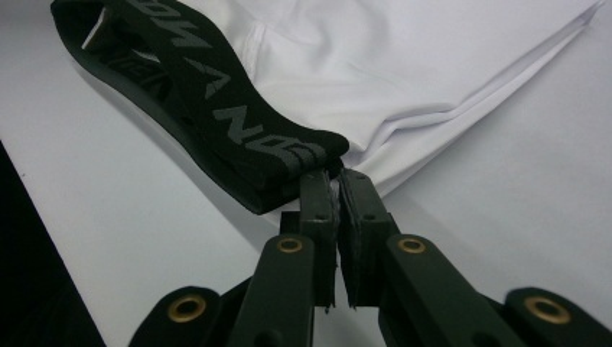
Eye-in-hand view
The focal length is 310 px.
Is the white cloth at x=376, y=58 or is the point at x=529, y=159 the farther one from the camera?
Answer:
The white cloth at x=376, y=58
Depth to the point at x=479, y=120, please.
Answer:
Approx. 14.1cm
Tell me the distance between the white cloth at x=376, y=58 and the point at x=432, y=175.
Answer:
Approx. 7.2cm
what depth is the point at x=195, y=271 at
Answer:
Approx. 11.4cm
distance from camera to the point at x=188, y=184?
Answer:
Approx. 13.2cm
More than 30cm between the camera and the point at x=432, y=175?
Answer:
Nope
